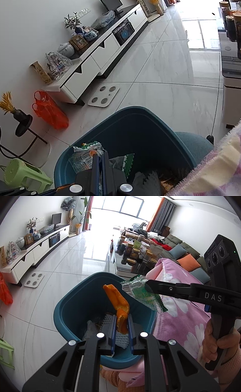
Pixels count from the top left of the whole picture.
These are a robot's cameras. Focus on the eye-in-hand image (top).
Find the distance between the wrapper at 86,158 and the camera. Measure in centimeters. Format: JSON -> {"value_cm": 13.6}
For the spot at pixel 111,189 and the orange bag at 51,110, whose distance to the camera is larger? Format: JSON -> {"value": "orange bag at 51,110"}
Where along the depth axis is the green stool at 27,175, counting from the camera (centimeters)? Format: JSON -> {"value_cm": 84.7}
Give the depth of the spot at pixel 44,30 relative to the camera. Measure in centimeters. Format: JSON -> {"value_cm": 148.2}
Guess how far the bin at 137,127 is from the lens. Measure in centimeters. Format: JSON -> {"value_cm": 26.4}
Say the depth of the spot at pixel 9,153. Measure in centimeters. Format: JSON -> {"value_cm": 116.7}
I'd like the distance from the camera to the spot at pixel 230,142. Measure in centimeters. Format: JSON -> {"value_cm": 10.6}
dist the wrapper at 86,158 to the spot at pixel 73,78 (centimeters)? Format: JSON -> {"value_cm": 138.2}
